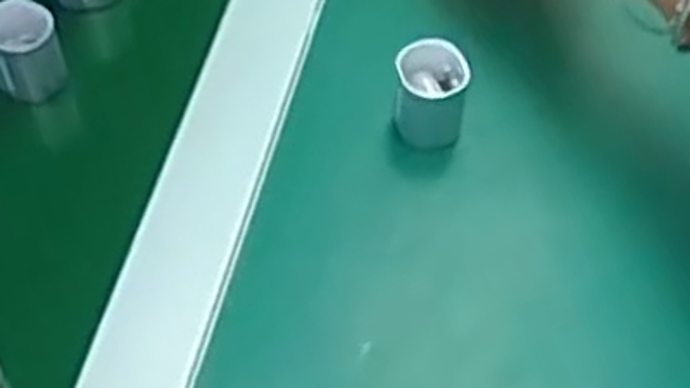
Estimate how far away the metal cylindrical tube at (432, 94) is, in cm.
51.1
